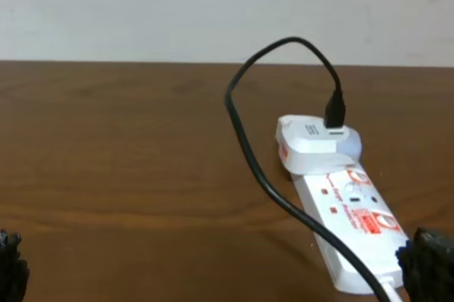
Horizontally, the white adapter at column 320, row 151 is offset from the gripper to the right.
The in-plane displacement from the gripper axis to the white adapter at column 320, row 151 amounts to 98 mm to the right and 86 mm down.
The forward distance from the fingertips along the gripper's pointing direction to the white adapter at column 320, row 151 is 223 mm.
